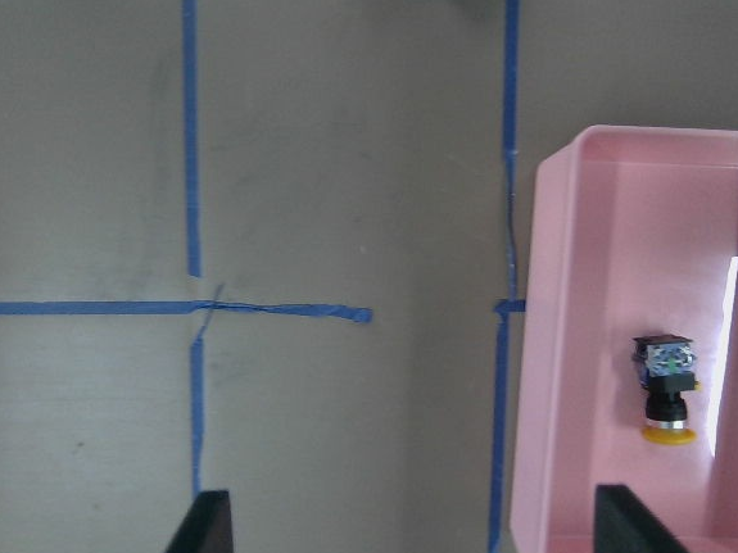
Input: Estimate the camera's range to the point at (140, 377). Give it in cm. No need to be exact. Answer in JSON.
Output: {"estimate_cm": 46}
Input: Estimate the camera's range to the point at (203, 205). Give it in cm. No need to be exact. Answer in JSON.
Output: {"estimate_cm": 45}
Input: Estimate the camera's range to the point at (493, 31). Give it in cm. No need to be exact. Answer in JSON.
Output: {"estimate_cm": 44}
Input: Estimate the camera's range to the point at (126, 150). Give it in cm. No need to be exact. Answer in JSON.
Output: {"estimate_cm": 44}
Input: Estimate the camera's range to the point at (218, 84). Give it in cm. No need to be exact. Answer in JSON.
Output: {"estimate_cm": 44}
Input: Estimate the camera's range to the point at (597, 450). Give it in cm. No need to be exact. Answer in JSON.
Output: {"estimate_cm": 47}
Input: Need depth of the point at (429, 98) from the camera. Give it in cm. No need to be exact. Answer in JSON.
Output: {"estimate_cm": 44}
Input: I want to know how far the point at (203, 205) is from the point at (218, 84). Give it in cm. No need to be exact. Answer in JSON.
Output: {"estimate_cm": 9}
